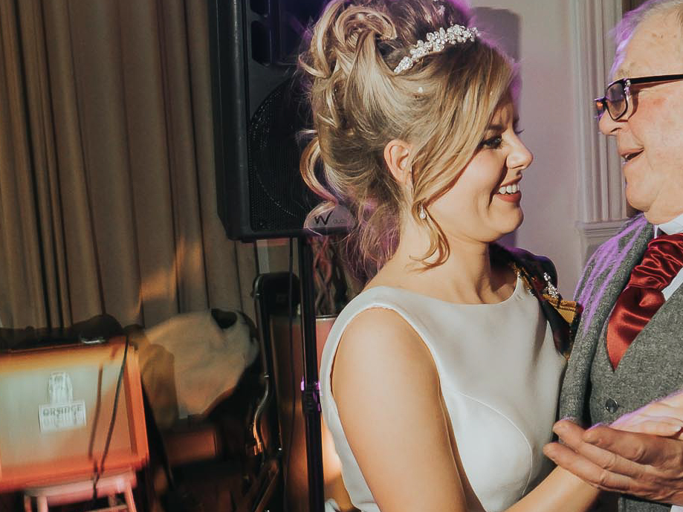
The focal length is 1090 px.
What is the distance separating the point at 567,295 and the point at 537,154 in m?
0.62

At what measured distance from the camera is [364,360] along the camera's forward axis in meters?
1.40

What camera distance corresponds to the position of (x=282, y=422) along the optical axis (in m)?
4.94

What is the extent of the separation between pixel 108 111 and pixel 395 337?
419 cm

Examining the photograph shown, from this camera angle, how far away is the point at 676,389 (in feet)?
4.04

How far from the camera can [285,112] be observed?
117 inches

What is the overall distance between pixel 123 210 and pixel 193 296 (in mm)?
533

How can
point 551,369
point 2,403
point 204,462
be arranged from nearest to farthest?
1. point 551,369
2. point 2,403
3. point 204,462

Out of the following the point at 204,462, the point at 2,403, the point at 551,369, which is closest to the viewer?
the point at 551,369

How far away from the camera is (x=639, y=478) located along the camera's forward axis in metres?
1.06

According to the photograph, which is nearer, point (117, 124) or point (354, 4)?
point (354, 4)

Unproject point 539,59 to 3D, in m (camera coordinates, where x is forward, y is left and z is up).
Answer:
(4.52, -0.83, 0.82)

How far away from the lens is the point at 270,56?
9.68 ft

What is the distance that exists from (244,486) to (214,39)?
2.66 meters

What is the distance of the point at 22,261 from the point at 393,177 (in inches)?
155

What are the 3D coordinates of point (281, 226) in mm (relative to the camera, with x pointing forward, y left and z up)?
(2968, 152, 77)

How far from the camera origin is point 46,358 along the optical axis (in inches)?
184

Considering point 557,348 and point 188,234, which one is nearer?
point 557,348

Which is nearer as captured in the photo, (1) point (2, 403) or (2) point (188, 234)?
(1) point (2, 403)

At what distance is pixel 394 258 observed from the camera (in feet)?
5.35

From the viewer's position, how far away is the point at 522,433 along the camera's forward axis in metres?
1.44

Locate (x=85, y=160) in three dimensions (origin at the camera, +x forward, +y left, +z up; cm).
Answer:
(541, 118, 44)

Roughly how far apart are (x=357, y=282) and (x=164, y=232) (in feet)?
11.2
